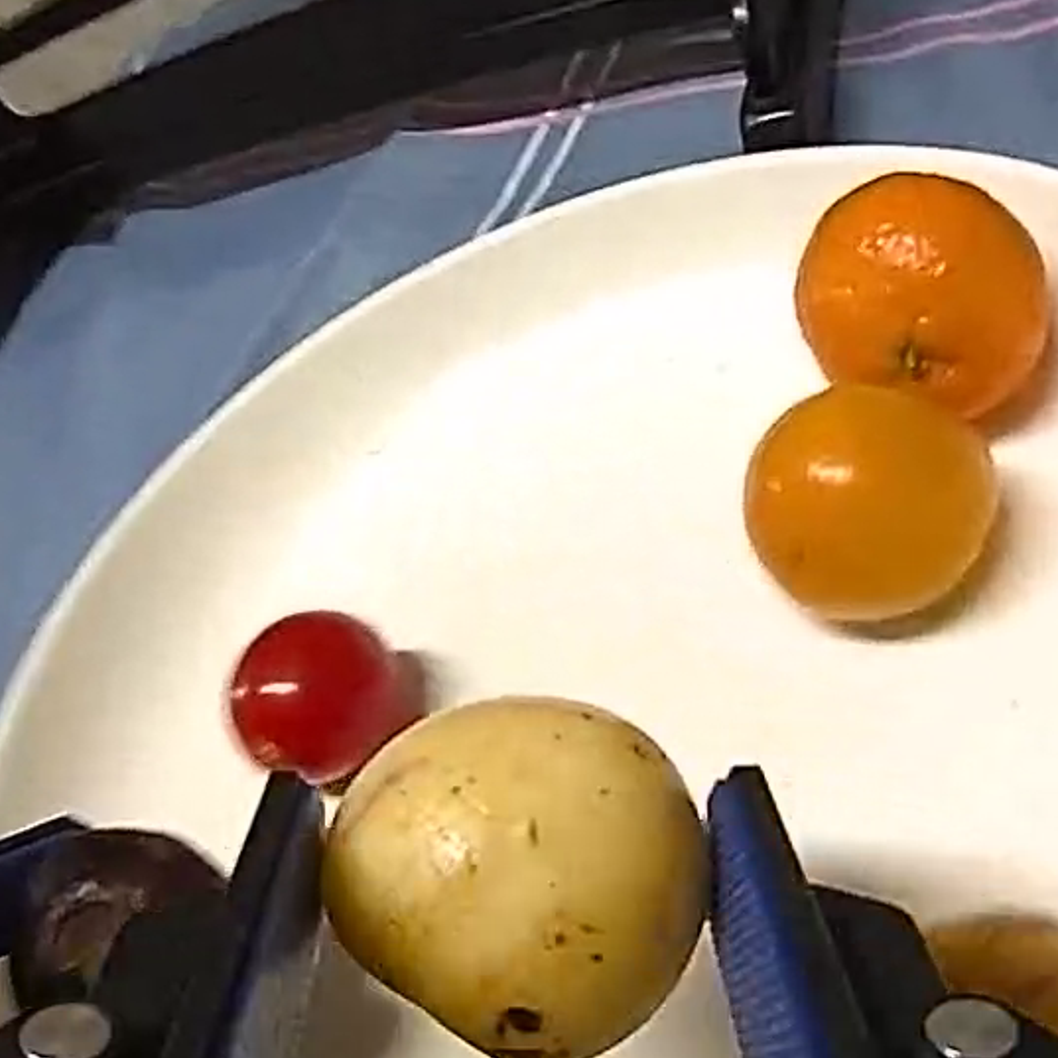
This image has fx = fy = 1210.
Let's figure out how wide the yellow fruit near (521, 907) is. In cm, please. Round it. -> About 4cm.
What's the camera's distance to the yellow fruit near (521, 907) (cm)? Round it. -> About 10cm.
